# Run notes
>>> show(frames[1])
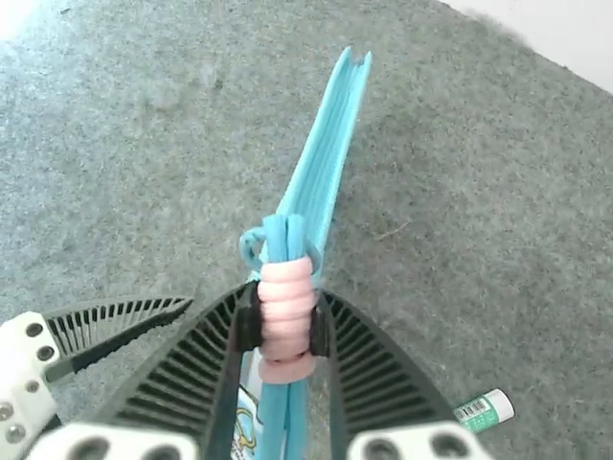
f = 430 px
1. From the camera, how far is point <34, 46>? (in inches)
18.7
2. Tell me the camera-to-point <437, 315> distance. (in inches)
14.6
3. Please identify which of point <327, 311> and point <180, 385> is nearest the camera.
point <180, 385>
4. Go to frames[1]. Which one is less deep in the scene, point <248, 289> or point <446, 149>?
point <248, 289>
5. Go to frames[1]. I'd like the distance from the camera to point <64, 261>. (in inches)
15.2
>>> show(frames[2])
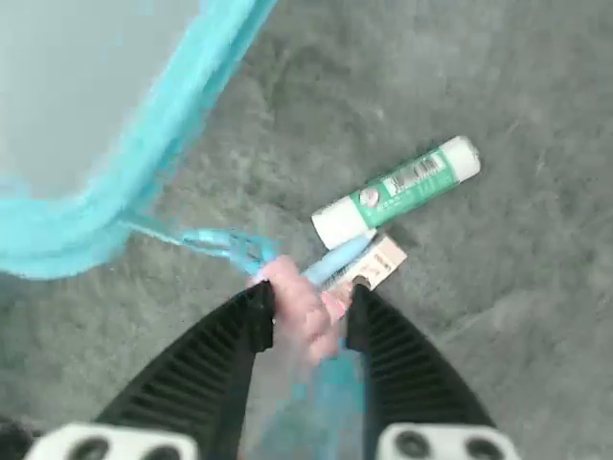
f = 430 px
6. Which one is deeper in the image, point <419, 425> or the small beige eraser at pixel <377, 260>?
small beige eraser at pixel <377, 260>
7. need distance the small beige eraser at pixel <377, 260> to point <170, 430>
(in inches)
6.1
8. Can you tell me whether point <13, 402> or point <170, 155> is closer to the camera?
point <170, 155>
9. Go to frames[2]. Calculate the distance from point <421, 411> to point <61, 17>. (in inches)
8.8
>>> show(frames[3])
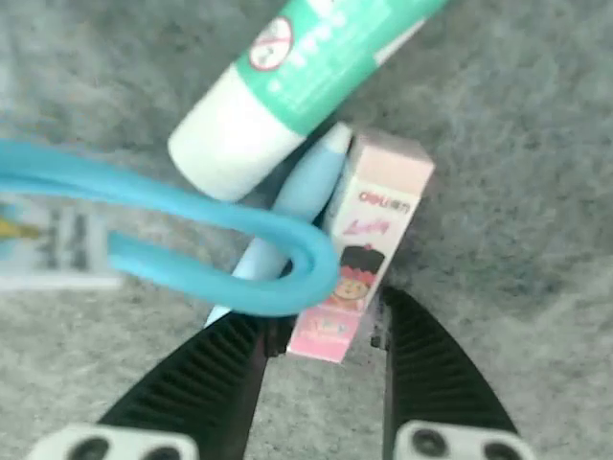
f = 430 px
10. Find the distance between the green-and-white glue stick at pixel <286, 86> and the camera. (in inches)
3.2
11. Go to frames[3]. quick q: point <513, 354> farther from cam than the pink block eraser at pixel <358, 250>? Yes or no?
yes
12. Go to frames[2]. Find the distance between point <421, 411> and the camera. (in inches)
3.3
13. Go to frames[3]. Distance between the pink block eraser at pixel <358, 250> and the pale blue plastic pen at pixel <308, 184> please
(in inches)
0.8
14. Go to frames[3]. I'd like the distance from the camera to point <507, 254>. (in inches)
4.7
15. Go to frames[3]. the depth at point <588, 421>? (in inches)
6.1
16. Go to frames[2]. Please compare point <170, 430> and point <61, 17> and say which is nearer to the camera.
point <170, 430>
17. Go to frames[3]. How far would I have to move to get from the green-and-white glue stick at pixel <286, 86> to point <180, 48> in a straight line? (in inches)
1.2
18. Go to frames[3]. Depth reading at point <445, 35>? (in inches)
3.6
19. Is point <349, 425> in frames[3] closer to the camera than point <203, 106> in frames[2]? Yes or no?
yes
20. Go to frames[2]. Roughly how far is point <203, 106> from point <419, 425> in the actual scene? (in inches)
7.0
